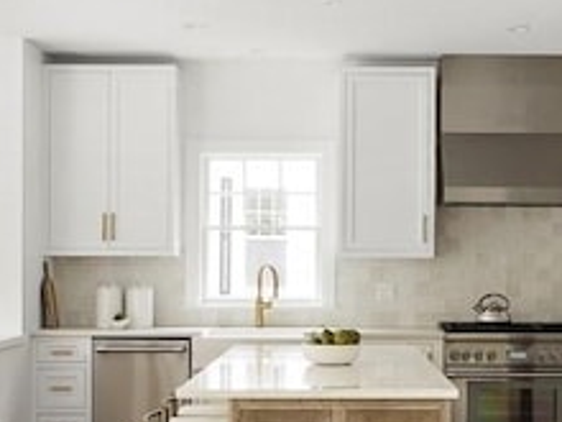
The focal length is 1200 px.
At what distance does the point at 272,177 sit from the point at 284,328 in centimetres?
99

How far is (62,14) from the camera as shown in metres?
6.44

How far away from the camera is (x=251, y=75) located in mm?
7851

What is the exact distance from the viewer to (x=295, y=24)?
6.57m

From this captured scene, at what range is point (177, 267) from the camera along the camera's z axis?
7817mm

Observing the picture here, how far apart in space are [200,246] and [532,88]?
7.68 feet

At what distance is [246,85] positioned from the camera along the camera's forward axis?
7.85 metres

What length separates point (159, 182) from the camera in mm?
7491

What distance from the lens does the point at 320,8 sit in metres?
6.17

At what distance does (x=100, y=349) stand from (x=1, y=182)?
1138 millimetres

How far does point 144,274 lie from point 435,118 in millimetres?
2114

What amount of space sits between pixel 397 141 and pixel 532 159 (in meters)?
0.84

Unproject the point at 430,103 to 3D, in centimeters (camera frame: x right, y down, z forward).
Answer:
(93, -67, 746)

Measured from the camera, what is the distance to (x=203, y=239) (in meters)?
7.84

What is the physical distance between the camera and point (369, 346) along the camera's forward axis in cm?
623

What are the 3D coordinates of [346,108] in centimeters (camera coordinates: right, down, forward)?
(41, -63, 747)

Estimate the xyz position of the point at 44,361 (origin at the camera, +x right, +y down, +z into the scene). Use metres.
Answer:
(-1.41, 0.91, 7.28)

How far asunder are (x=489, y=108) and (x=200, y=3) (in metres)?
2.18
